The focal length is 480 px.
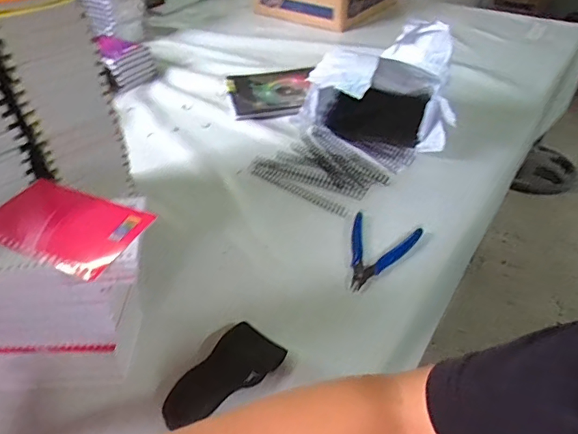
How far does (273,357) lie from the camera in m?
0.456

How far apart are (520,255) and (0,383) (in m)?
1.581

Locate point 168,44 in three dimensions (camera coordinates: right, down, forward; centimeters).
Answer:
(-27.0, -38.7, 108.2)

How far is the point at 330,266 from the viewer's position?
558mm

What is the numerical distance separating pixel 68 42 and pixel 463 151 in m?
0.543

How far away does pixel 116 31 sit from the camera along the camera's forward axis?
3.388 ft

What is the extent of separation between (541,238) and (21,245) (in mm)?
1711

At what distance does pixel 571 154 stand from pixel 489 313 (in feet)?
3.624

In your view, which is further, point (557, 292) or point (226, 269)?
point (557, 292)

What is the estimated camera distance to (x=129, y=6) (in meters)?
1.028

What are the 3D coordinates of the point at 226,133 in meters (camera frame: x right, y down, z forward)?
(-0.102, -0.137, 0.791)

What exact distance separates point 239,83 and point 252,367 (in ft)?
1.932

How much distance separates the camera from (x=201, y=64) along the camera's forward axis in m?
1.058

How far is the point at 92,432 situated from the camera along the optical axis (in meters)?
0.413

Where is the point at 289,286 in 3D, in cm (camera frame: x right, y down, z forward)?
(0.0, 7.7, 53.5)

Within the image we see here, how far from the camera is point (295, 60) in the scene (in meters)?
0.997

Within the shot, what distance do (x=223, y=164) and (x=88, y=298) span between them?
36.1cm

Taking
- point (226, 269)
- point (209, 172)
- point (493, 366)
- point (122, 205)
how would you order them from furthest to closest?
point (209, 172), point (226, 269), point (122, 205), point (493, 366)

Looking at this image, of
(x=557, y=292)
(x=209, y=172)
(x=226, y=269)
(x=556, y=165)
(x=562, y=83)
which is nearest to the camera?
(x=226, y=269)

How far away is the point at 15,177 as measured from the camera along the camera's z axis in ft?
1.519

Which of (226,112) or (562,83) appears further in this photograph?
(562,83)

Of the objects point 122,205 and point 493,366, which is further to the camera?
point 122,205

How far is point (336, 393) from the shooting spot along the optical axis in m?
0.284
